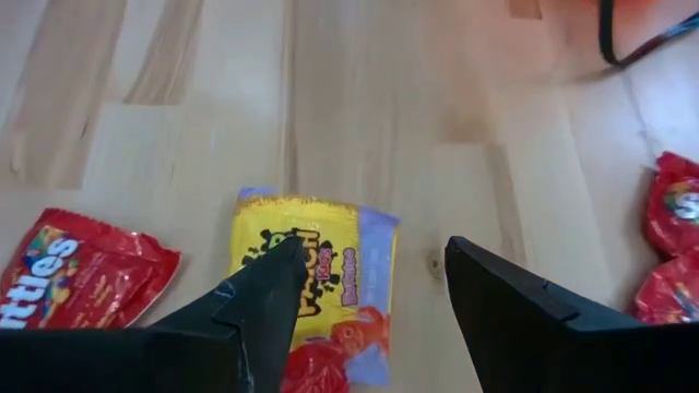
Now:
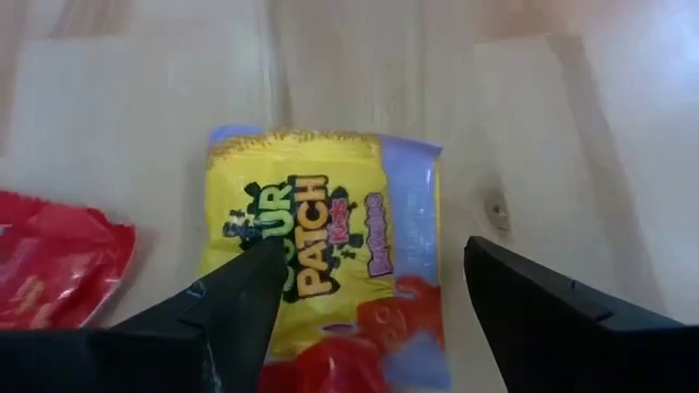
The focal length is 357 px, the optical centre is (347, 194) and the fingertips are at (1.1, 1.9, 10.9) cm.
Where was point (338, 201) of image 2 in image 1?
[324, 250]
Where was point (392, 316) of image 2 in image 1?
[354, 333]
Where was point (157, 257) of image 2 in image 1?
[189, 276]
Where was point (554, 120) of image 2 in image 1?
[480, 206]
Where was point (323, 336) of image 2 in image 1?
[306, 344]
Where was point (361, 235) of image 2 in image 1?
[338, 275]
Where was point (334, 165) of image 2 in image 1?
[324, 223]
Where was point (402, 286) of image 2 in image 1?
[363, 313]
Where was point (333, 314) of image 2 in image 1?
[314, 330]
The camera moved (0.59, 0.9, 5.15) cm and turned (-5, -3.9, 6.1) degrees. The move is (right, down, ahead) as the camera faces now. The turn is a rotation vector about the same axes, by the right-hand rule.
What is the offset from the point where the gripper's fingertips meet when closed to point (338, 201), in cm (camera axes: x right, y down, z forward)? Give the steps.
Same point in image 1: (324, 250)
Lens distortion: small
Corrected for the turn = (324, 250) rotated by (5, 3.9, -6.1) degrees = (353, 219)
Parallax in y = 219 - 201 = 18 px
Pixels from centre = 219 - 194 = 25 px
Depth = (focal length · move down - pixels from centre · move ahead) / parallax = (357 · 0.9 - 25 · 5.15) / 18 = (321.3 - 128.75) / 18 = 192.55 / 18 = 10.7 cm
Right of the camera = (x - centre x) · depth / focal length = (338 - 347) · 10.7 / 357 = -0.3 cm
Down from the camera = (y - centre y) · depth / focal length = (201 - 194) · 10.7 / 357 = 0.2 cm
Offset = (right, down, depth) - fingertips = (-0.3, 0.2, 10.7) - (1.1, 1.9, 10.9) = (-1.4, -1.7, -0.2) cm
Would closing now pinch that exact spot? maybe
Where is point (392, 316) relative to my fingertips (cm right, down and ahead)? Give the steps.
Same point in image 1: (354, 333)
Lens distortion: small, but the parallax is too slight for a reliable depth
Estimated depth ≈ 10.5 cm
Right of the camera = (x - centre x) · depth / focal length = (392 - 347) · 10.5 / 357 = 1.3 cm
Down from the camera = (y - centre y) · depth / focal length = (316 - 194) · 10.5 / 357 = 3.6 cm
Offset = (right, down, depth) - fingertips = (1.3, 3.6, 10.5) - (1.1, 1.9, 10.9) = (0.2, 1.7, -0.4) cm
Would closing now pinch that exact spot? maybe
